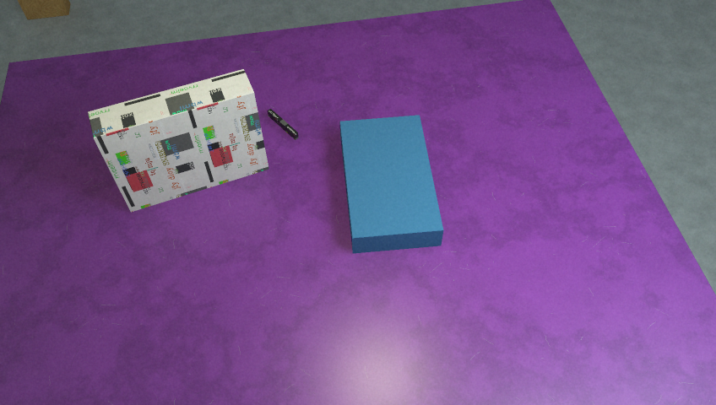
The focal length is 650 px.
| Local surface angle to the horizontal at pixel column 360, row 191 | 0° |
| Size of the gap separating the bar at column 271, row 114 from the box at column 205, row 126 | 5.7 centimeters |
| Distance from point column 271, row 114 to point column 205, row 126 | 21.2 centimeters |
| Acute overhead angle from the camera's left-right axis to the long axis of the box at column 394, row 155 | 85° |
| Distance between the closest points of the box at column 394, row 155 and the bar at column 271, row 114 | 7.6 centimeters |
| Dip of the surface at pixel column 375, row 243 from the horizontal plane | 90° |
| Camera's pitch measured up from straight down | 36° |
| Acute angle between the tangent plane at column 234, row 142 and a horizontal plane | 90° |
